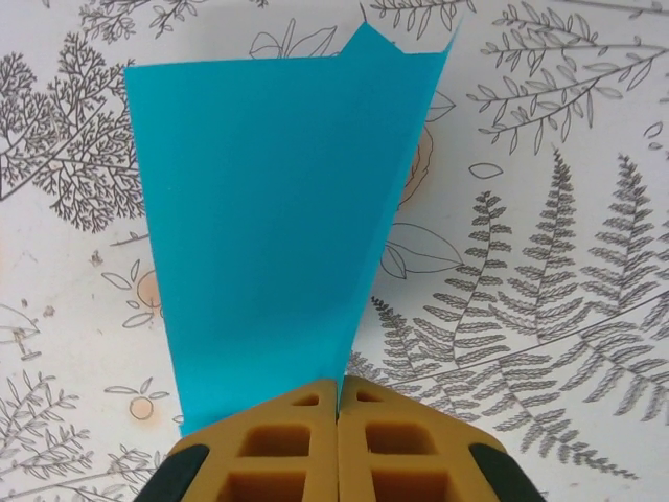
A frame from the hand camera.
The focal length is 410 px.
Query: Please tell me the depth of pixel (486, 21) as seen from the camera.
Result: 11.5 centimetres
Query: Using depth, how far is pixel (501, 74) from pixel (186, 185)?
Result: 9.5 centimetres
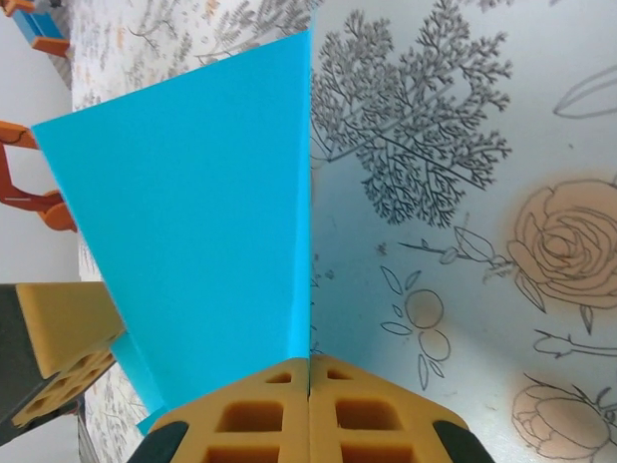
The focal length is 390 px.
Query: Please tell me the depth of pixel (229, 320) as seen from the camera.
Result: 11.8 centimetres
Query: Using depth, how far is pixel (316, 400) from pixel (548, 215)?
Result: 6.3 centimetres
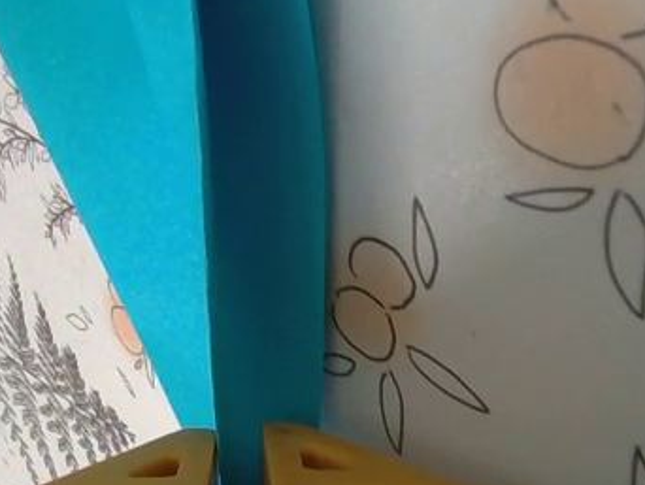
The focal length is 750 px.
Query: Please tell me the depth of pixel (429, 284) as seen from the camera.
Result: 7.9 centimetres
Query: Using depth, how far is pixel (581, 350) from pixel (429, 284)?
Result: 1.6 centimetres
